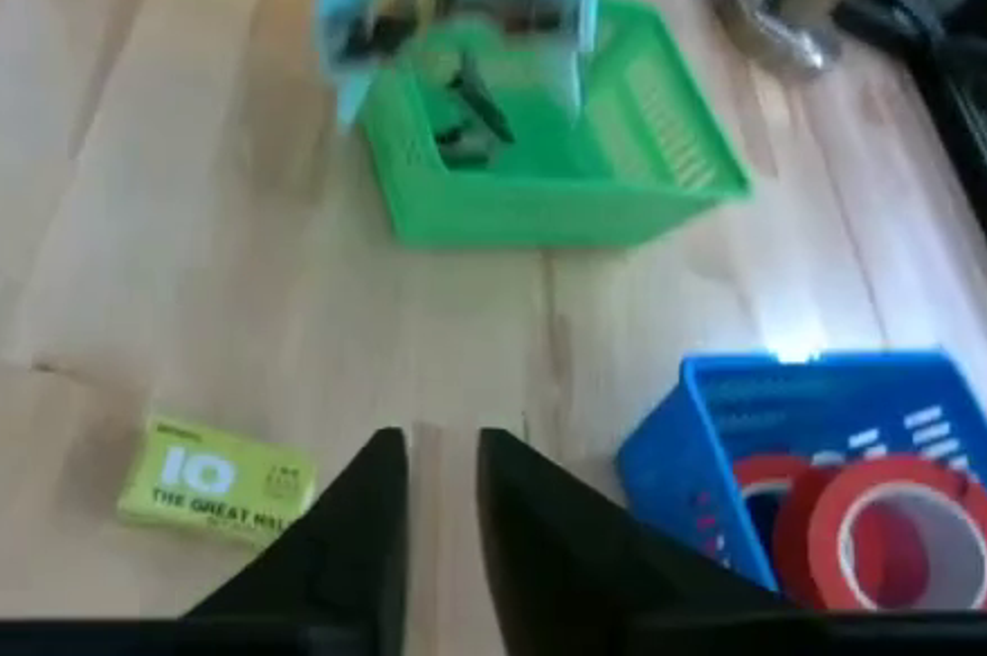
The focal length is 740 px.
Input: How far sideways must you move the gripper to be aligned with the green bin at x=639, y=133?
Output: Close to 10.5cm right.
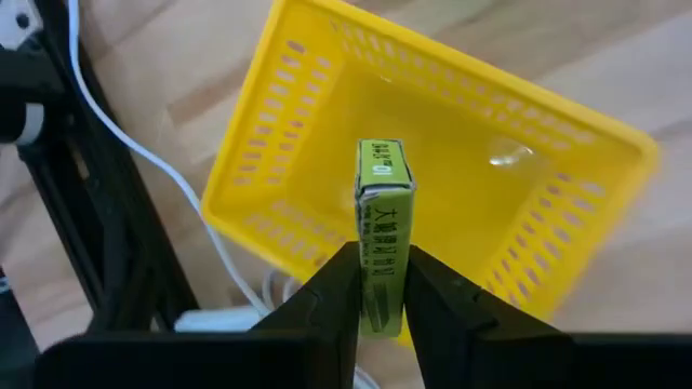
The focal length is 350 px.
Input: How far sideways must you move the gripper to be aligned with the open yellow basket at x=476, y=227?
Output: Close to 5.7cm right.
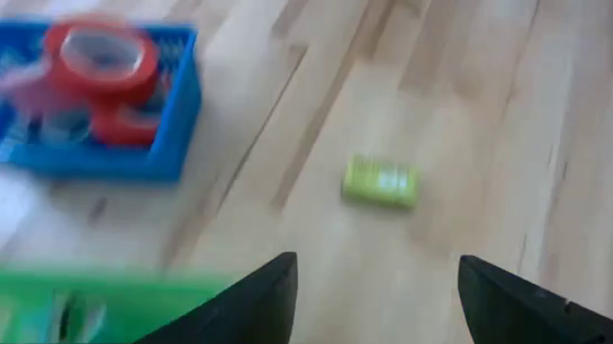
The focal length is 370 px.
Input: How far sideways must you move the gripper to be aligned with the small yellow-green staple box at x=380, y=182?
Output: Close to 1.3cm right.
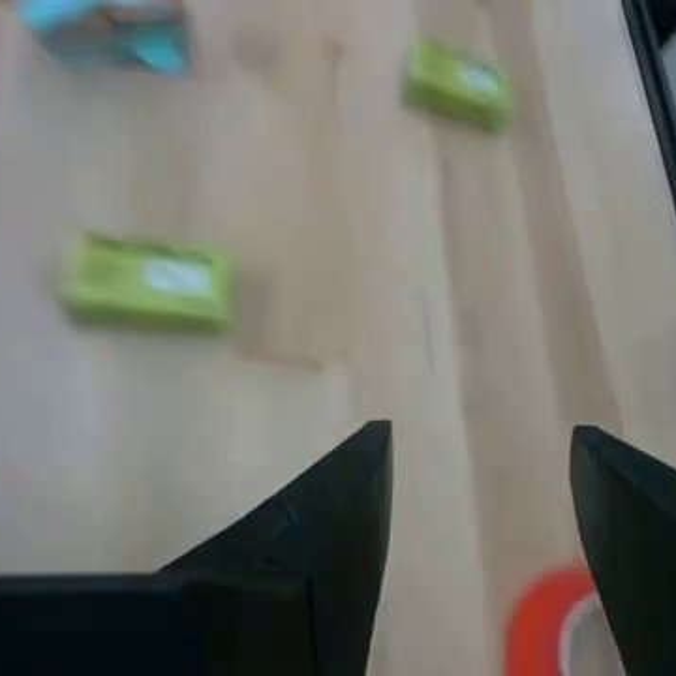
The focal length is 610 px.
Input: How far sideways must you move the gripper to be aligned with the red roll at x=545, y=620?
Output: Close to 3.1cm right.
